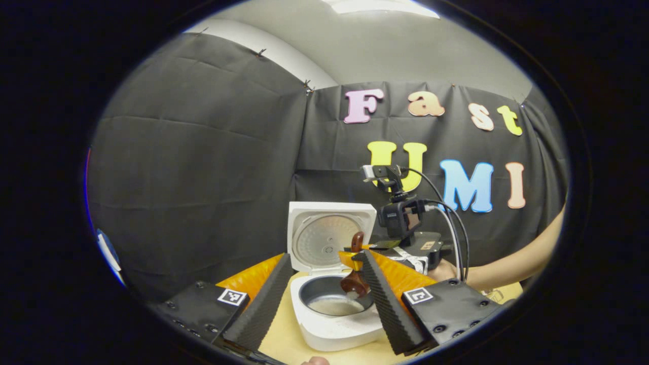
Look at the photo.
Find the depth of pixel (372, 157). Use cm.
98.1 centimetres

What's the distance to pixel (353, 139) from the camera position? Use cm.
106.1 centimetres

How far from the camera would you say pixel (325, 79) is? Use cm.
225.9 centimetres

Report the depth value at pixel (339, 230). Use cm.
44.4 centimetres

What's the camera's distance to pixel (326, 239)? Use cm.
44.0 centimetres

